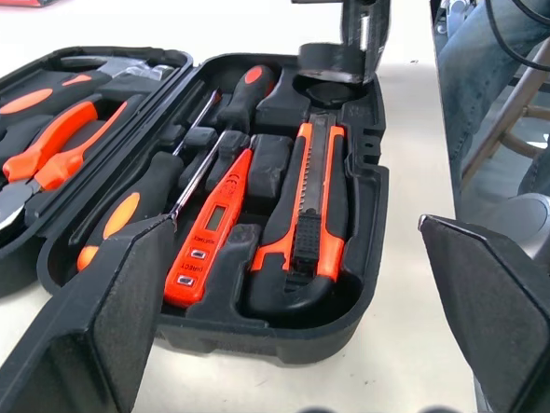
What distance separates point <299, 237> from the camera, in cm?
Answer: It's 16.0 cm away.
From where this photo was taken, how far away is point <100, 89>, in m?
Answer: The depth is 0.276 m.
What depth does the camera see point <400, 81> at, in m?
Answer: Point <400, 81> sits about 0.302 m away.
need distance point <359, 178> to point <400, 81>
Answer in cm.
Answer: Close to 15.2 cm.
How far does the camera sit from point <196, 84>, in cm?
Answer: Approximately 27.9 cm.
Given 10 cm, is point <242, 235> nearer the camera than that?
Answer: no
